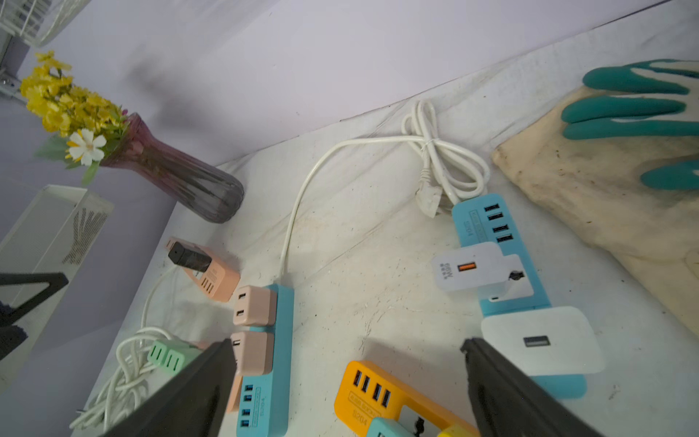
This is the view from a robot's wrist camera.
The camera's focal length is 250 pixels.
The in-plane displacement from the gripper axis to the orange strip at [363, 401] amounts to 0.6in right and 6.2in down.
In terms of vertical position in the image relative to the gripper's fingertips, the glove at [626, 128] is further up.
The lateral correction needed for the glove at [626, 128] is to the right.
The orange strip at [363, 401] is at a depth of 8.9in.
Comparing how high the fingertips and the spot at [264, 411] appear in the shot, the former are higher.
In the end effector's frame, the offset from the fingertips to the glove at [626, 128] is 9.7in right, 2.1in up and 6.5in forward.
